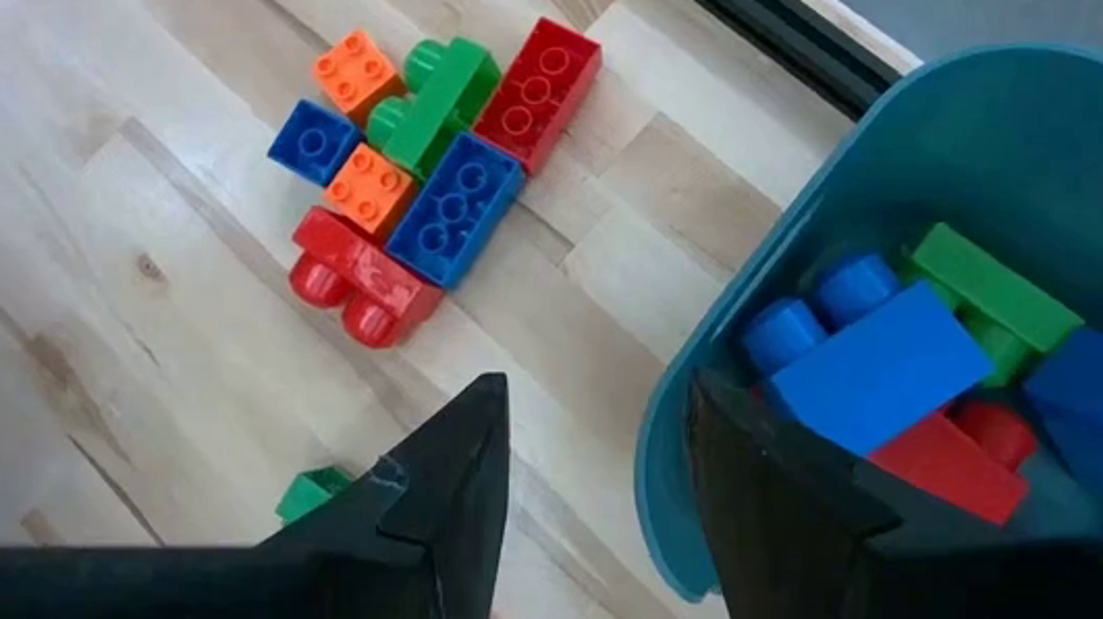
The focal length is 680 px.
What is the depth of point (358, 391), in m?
0.31
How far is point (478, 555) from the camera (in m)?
0.08
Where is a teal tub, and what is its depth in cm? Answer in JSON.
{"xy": [1029, 144], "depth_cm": 21.2}
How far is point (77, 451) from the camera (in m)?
0.32
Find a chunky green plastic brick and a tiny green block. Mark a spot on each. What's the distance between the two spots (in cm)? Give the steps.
Chunky green plastic brick: pixel (451, 75), depth ≈ 29.6 cm
Tiny green block: pixel (954, 262), depth ≈ 25.5 cm
Gap across the image ≈ 21.4 cm
Depth gap = 29.6 - 25.5 = 4.1 cm
Total distance = √(gap across the image² + depth gap²) = √(21.4² + 4.1²) = 21.8 cm
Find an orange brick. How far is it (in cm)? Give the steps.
Location: (358, 77)
Edge pixels: (332, 98), (384, 57)
Apparent span = √((384 - 332)² + (98 - 57)²) = 66 px
True span ≈ 3.1 cm
Depth = focal length × true span / apparent span = 680 × 3.1 / 66 = 31.9 cm
